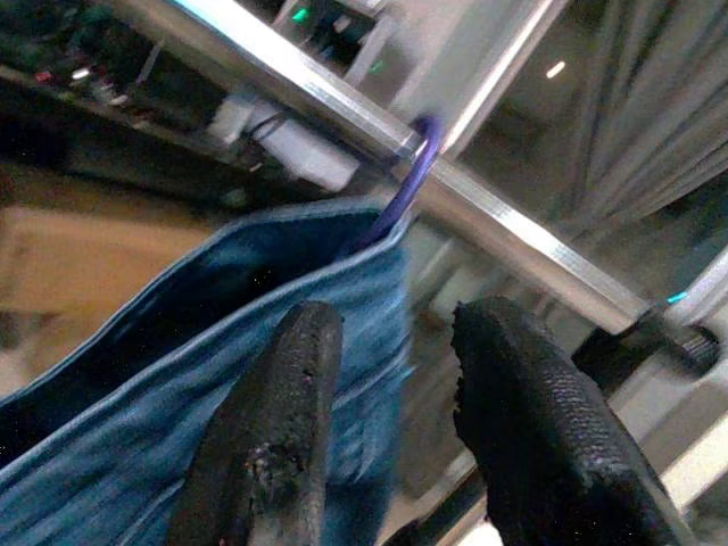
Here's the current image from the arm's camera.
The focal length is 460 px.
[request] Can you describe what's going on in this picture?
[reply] A blue denim item hangs from a metal rail, with two dark, worn gripper fingers reaching towards it. The view is tilted and a little blurry, with grey curtain-like folds at the upper right and a cluttered dark area at the upper left.
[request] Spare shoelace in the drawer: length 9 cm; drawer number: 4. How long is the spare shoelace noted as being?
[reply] 9 cm
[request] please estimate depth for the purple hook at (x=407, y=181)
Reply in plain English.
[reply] From the viewpoint of this photo, the purple hook at (x=407, y=181) is 0.145 m away.
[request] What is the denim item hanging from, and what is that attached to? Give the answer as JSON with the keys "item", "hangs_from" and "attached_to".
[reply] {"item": "blue denim item", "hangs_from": "purple hook", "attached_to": "metal rail"}
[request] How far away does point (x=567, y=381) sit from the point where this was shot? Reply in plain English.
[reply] The range from the camera to point (x=567, y=381) is 0.067 m.
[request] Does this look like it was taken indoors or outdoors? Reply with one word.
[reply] Indoors
